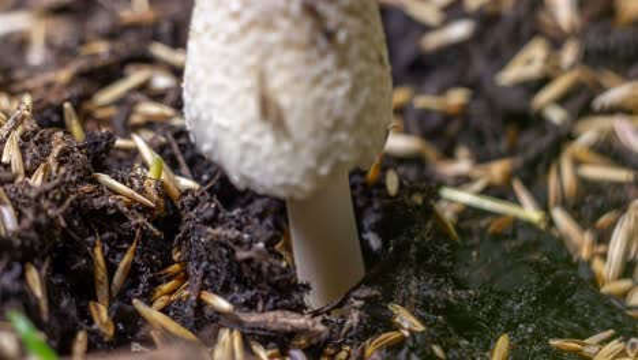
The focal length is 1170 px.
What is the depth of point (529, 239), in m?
0.191
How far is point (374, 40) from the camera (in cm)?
15.3
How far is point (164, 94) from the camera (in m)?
0.203
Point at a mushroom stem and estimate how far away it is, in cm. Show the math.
Location: (326, 240)
Edges: (327, 303), (336, 172)
Span in pixels = √((336 − 327)² + (303 − 172)²) = 131 px
Real span ≈ 1.9 cm
Depth = focal length × real span / span in pixels = 1170 × 1.9 / 131 = 17.0 cm
